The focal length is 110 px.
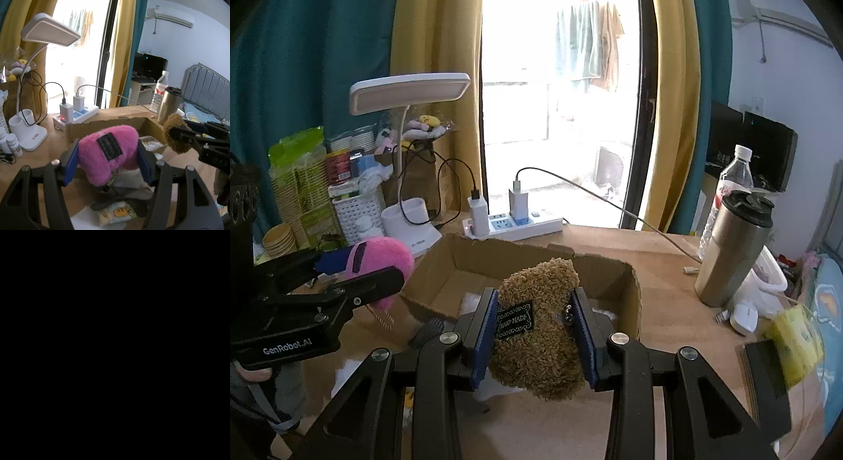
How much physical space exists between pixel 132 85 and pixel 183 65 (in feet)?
4.338

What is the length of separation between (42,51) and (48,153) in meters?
0.392

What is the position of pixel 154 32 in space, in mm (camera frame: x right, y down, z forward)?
(832, -1634, 1595)

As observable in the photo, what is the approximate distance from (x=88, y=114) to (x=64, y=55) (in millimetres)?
1460

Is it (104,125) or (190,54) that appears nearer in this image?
(104,125)

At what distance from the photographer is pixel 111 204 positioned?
0.469ft

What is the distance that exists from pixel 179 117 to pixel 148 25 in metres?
2.377

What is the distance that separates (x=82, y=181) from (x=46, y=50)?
48.6 centimetres

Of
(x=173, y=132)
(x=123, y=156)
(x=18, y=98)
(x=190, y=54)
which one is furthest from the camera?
(x=190, y=54)

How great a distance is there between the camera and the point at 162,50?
168.6 cm

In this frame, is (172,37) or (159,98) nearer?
(159,98)

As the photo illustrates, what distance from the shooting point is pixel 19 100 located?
0.206 metres

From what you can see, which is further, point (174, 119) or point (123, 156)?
point (174, 119)

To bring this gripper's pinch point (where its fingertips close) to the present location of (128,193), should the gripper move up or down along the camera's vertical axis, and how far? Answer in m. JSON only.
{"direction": "down", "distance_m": 0.109}

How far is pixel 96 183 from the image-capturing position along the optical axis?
0.089 metres

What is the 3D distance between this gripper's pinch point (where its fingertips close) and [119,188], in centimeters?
11.1

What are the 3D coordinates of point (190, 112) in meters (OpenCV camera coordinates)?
(1.132, -0.042, 1.341)

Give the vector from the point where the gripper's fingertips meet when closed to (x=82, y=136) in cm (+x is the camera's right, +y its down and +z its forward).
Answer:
(-7.7, 2.4, 15.2)

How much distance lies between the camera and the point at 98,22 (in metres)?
1.170

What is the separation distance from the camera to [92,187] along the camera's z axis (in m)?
0.190

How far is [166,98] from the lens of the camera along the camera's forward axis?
41.2 centimetres

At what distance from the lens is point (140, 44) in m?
1.772

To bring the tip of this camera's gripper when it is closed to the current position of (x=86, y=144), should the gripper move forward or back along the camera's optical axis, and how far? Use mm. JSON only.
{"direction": "back", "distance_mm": 34}

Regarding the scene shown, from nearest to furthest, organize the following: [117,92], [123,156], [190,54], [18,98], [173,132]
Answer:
[123,156] → [173,132] → [18,98] → [117,92] → [190,54]

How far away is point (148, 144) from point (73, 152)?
221 mm

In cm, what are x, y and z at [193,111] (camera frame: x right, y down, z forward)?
(122.5, -5.4, 136.9)

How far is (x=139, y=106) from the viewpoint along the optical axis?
0.605m
